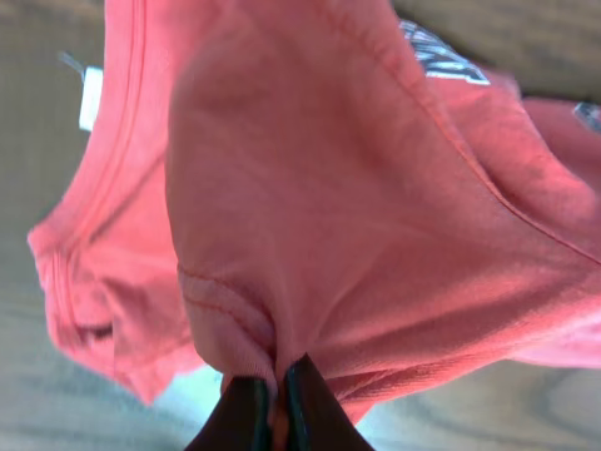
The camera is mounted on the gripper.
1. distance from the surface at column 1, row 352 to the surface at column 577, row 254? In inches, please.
That's roughly 13.7 inches.
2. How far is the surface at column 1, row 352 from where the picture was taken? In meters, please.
Estimated at 0.235 meters.
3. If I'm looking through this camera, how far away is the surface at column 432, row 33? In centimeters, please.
I'd say 25.0 centimeters.
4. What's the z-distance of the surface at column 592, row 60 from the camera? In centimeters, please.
Close to 26.6 centimeters.
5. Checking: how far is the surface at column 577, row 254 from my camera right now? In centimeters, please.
Maybe 24.4 centimeters.
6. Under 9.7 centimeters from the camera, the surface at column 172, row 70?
No.
